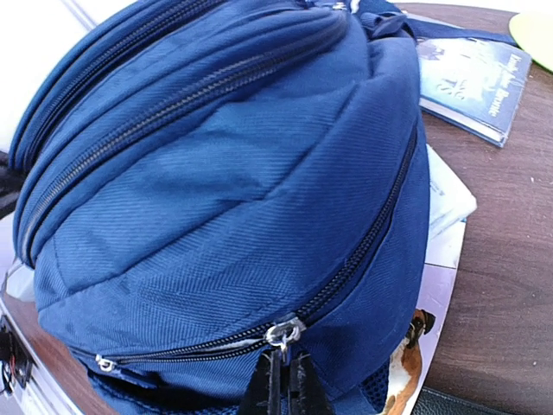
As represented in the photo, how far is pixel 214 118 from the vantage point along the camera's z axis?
0.328 ft

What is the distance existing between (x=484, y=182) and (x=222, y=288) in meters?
0.24

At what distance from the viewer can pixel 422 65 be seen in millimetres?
271

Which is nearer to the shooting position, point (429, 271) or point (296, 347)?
point (296, 347)

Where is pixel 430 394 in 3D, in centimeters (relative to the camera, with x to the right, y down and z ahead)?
(9.9, 12.4, 14.8)

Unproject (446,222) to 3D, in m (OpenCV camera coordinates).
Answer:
(0.122, 0.012, 0.193)

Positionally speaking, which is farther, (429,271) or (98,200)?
(429,271)

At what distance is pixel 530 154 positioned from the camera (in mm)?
211

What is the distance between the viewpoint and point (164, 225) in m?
0.10

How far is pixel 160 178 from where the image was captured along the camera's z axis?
0.10 meters

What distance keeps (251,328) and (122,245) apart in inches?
2.16

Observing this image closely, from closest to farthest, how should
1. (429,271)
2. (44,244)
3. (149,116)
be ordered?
(149,116), (44,244), (429,271)

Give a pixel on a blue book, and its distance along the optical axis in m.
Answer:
(471, 73), 0.245 m

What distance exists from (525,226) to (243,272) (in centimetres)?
24.3

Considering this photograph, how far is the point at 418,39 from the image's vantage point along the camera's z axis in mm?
291

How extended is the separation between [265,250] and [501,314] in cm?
20.6

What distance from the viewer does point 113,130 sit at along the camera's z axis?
0.308 ft

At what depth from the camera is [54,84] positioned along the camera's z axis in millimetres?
97
